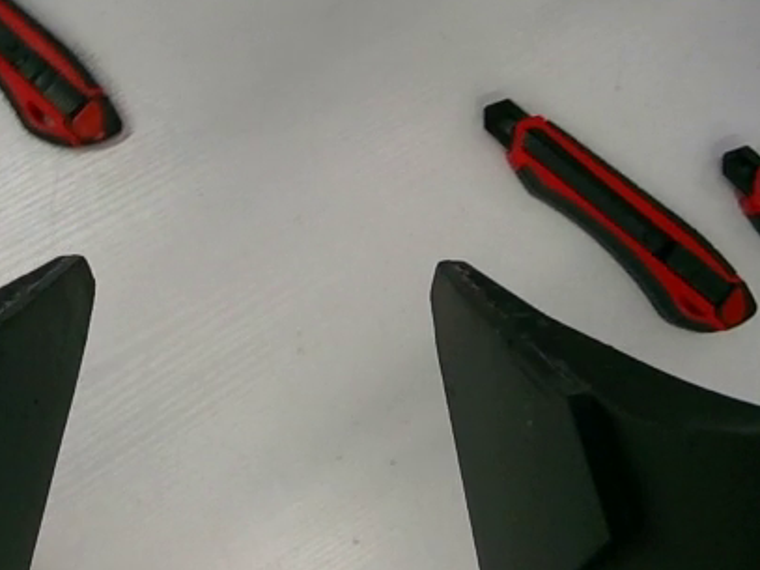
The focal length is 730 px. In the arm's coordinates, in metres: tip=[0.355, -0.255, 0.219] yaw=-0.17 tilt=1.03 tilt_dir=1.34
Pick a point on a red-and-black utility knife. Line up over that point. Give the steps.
Red-and-black utility knife: pixel (689, 283)
Spot straight below the gripper: (237, 290)
Gap right in the picture ≈ 0.209 m
Gap up in the picture ≈ 0.003 m
Picture right, in the arm's axes = (cos(yaw), sin(yaw)) = (cos(-0.17), sin(-0.17)) = (0.986, -0.169)
Picture up, in the arm's axes = (-sin(yaw), cos(yaw)) = (0.169, 0.986)
Move = gap right * picture right + gap up * picture up = 0.209 * (0.986, -0.169) + 0.003 * (0.169, 0.986) = (0.207, -0.032) m
New position = tip + move = (0.355, -0.255) + (0.207, -0.032) = (0.562, -0.287) m
Distance to move = sqrt(0.207^2 + (-0.032)^2) = 0.209 m
Lined up already (within 0.02 m)? 0.209 >= 0.02, so no
